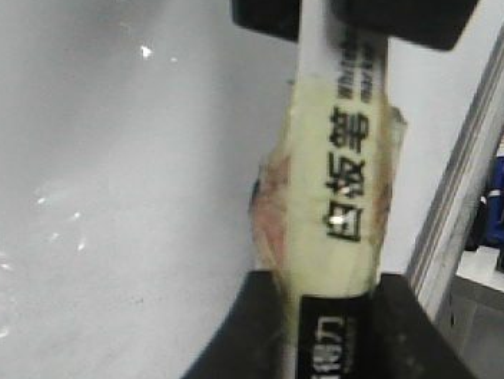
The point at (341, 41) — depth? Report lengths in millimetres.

110 millimetres

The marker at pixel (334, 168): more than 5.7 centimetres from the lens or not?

yes

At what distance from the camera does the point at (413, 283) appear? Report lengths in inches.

9.9 inches

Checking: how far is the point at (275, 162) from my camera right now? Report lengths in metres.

0.117 metres

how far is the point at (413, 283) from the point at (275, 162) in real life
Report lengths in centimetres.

15.0 centimetres

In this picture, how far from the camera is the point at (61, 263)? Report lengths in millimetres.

193 millimetres

